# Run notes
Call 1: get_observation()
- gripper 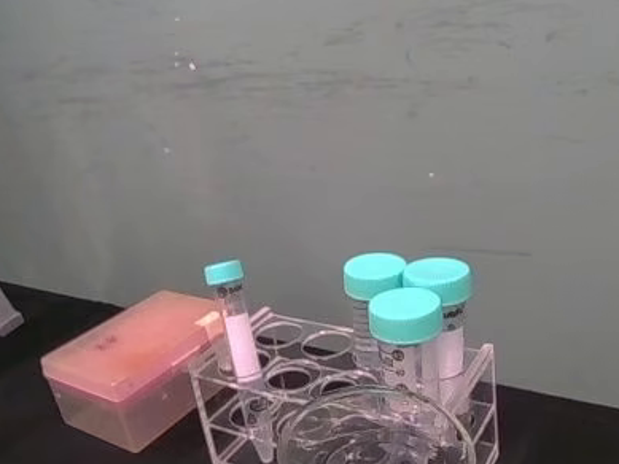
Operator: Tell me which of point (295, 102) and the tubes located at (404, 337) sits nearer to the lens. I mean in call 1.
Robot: tubes located at (404, 337)
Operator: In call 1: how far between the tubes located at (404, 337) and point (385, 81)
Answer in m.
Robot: 0.468
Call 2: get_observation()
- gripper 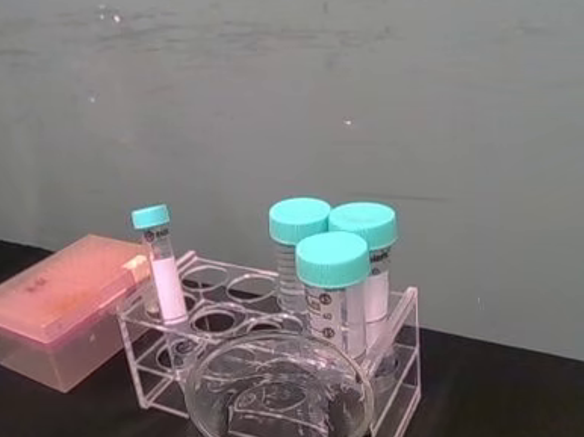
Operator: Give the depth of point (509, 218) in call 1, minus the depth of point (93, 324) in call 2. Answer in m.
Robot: 0.274
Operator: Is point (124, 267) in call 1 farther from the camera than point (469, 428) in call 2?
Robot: yep
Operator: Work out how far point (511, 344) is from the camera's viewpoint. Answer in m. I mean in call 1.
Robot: 0.731
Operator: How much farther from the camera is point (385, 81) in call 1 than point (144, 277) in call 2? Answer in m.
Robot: 0.252
